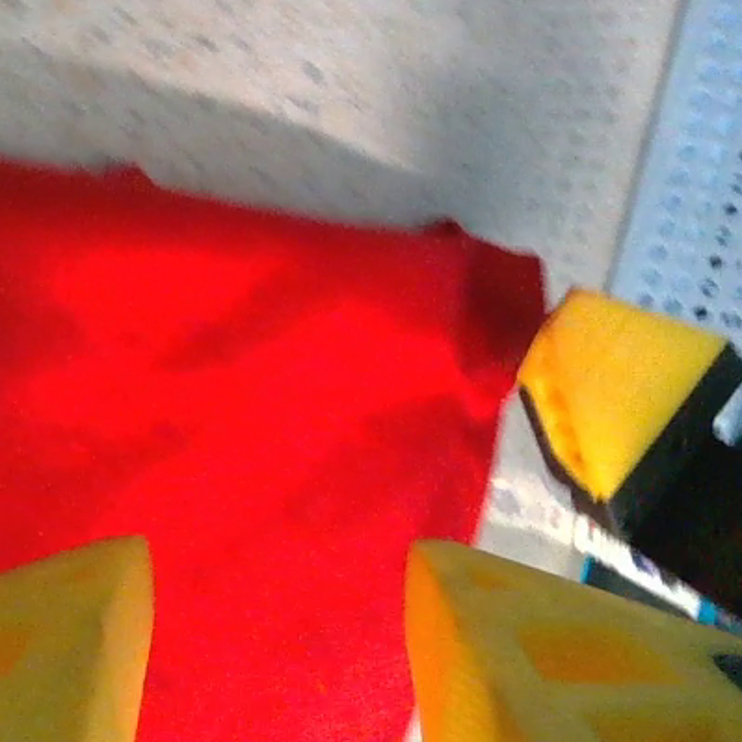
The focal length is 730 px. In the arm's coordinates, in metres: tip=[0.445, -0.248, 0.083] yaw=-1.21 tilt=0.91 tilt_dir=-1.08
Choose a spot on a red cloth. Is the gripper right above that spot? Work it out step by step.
Red cloth: pixel (41, 363)
Where the gripper would land: (32, 438)
Gap right in the picture ≈ 0.004 m
Gap up in the picture ≈ 0.013 m
Picture right, in the arm's axes = (cos(yaw), sin(yaw)) = (cos(-1.21), sin(-1.21)) = (0.353, -0.936)
Picture up, in the arm's axes = (-sin(yaw), cos(yaw)) = (0.936, 0.353)
Move = gap right × picture right + gap up × picture up = 0.004 × (0.353, -0.936) + 0.013 × (0.936, 0.353) = (0.014, 0.001) m
Goal = tip + move = (0.445, -0.248) + (0.014, 0.001) = (0.459, -0.247) m
Length of the move = √(0.014² + 0.001²) = 0.014 m
Lined up (within 0.02 m)? 0.014 < 0.02, so yes
